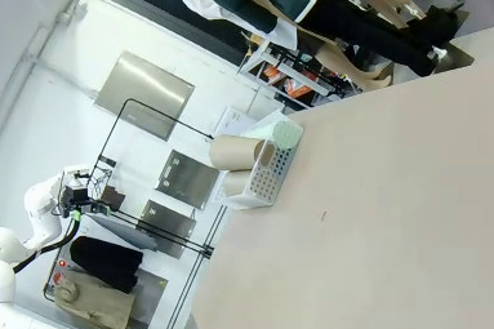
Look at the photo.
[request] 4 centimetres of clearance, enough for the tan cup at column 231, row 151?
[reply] No
